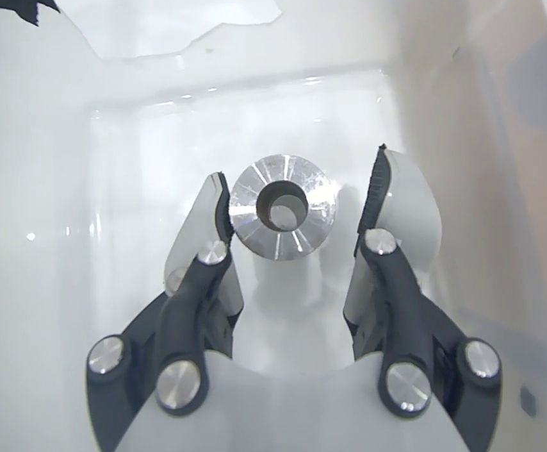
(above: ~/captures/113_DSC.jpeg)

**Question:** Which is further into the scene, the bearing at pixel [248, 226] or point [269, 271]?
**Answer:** I'd go with point [269, 271].

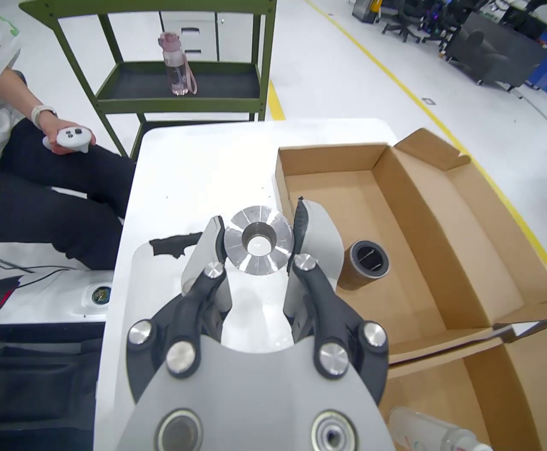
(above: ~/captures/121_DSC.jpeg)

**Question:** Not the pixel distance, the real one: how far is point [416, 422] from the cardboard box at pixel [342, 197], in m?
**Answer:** Around 0.314 m, point to point.

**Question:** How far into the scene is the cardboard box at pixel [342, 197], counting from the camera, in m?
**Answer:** Maybe 0.376 m.

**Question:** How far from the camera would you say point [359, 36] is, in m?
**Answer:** About 2.522 m.

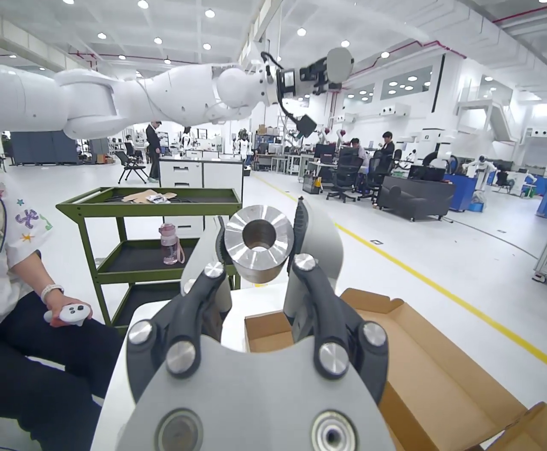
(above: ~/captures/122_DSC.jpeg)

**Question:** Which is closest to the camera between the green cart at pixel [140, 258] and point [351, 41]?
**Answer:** The green cart at pixel [140, 258] is the nearer one.

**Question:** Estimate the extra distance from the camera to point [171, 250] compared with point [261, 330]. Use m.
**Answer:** I'd say 0.593 m.

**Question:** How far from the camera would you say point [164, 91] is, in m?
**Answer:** Roughly 0.384 m.

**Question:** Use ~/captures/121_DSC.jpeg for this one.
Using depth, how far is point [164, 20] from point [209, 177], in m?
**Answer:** Somewhere around 1.667 m.

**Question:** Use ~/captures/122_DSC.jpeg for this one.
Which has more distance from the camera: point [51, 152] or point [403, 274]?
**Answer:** Point [51, 152] is the farther one.

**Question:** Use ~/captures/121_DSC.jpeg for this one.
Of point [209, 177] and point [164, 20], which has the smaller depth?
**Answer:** Looks like point [209, 177].

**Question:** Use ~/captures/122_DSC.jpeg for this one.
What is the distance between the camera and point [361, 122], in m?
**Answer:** About 5.798 m from the camera.

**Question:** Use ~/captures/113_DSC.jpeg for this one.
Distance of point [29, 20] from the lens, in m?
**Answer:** Point [29, 20] sits about 0.101 m away.

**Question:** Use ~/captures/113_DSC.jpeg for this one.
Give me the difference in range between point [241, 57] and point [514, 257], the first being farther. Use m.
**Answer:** 0.045 m more distance.

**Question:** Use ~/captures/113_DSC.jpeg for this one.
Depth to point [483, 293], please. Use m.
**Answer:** Maybe 0.117 m.

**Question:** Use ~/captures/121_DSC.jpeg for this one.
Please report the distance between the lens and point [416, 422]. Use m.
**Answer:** It's about 0.181 m away.

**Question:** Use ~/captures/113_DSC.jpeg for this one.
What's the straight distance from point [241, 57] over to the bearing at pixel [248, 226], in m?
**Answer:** About 0.087 m.

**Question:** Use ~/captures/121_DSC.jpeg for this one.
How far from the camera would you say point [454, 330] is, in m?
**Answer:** Roughly 0.254 m.

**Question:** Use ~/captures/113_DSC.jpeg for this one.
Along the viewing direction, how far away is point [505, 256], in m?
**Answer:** Point [505, 256] sits about 0.098 m away.

